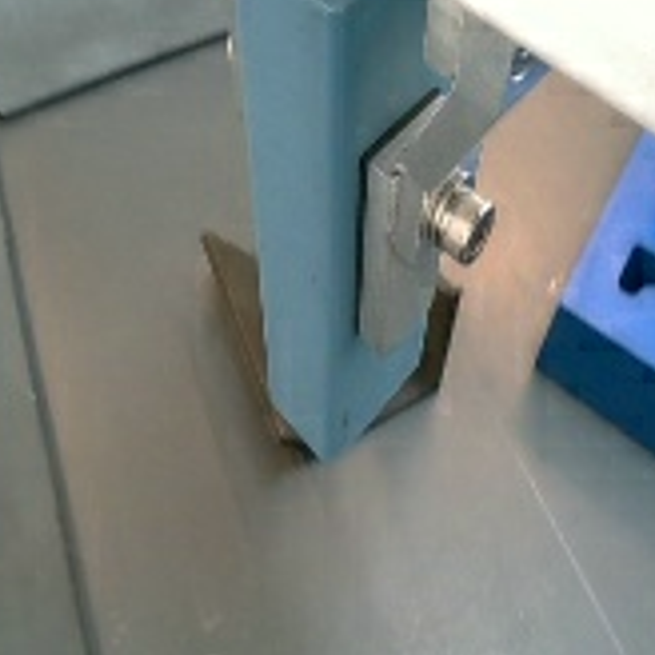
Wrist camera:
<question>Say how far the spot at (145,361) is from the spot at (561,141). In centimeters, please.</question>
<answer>Approximately 32 cm</answer>
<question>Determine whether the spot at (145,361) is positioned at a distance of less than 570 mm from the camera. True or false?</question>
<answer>True</answer>
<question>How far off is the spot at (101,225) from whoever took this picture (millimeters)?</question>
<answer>Approximately 436 mm</answer>
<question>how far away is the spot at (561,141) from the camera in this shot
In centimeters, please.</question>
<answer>Approximately 47 cm</answer>
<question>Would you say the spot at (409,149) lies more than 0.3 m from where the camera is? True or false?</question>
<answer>False</answer>
